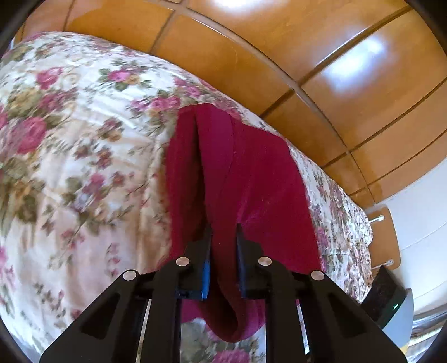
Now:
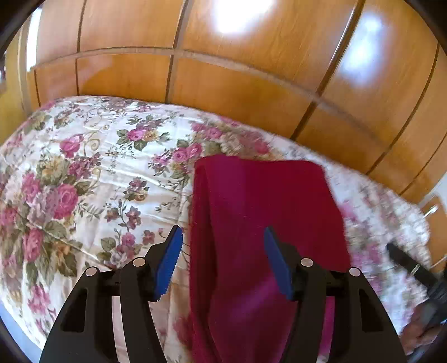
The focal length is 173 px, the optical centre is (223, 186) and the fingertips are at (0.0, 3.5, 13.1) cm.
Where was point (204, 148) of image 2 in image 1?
[182, 102]
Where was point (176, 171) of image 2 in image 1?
[153, 118]
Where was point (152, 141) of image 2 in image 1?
[134, 86]
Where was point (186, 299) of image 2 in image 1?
[155, 250]
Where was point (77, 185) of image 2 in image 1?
[47, 118]
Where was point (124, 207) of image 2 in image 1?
[95, 145]
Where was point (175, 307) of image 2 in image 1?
[144, 258]
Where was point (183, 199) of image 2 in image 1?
[157, 146]
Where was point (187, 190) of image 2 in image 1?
[162, 138]
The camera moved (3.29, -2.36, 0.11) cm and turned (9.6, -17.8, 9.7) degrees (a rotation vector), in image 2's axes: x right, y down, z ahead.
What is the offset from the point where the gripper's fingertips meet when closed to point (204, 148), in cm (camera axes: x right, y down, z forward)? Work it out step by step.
Same point in image 1: (182, 102)
Lens distortion: too large to triangulate
Depth by eye ≈ 30.1 cm
Right of the camera ≈ -3.5 cm
Down from the camera ≈ -6.9 cm
From the fingertips = (right, down, depth) - fingertips = (-3.5, -6.9, 30.1) - (0.0, 3.5, 13.1) = (-3.5, -10.4, 17.0) cm
If I closed now, would that point be between the fingertips? no
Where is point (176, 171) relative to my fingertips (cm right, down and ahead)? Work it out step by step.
Same point in image 1: (153, 118)
Lens distortion: too large to triangulate
Depth by eye ≈ 25.9 cm
Right of the camera ≈ -7.3 cm
Down from the camera ≈ -2.5 cm
From the fingertips = (right, down, depth) - fingertips = (-7.3, -2.5, 25.9) - (0.0, 3.5, 13.1) = (-7.3, -6.0, 12.8) cm
If I closed now, would that point be between the fingertips? no
